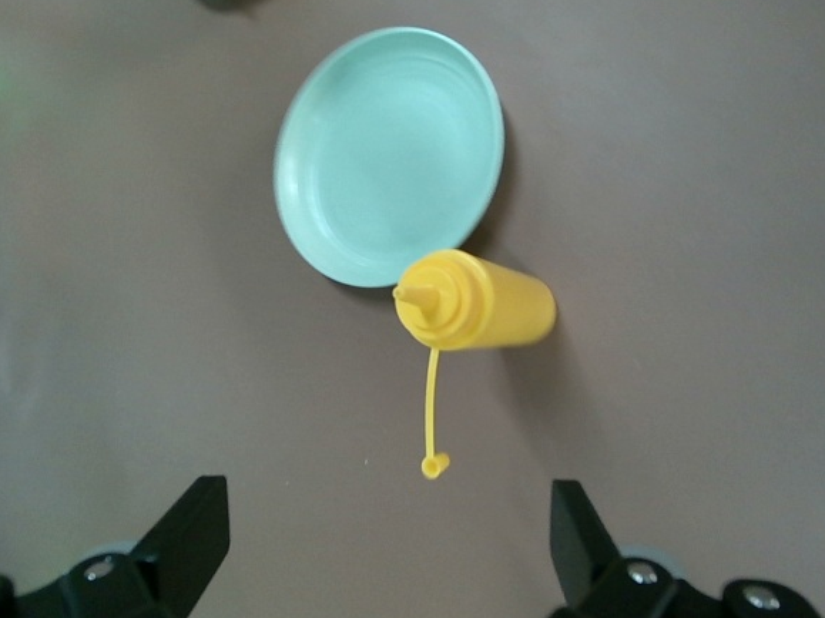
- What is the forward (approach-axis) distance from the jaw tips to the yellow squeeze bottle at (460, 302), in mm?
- 85 mm.
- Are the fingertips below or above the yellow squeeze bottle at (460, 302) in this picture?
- Below.
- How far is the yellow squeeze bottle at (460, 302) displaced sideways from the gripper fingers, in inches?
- Right: 1.0 in.
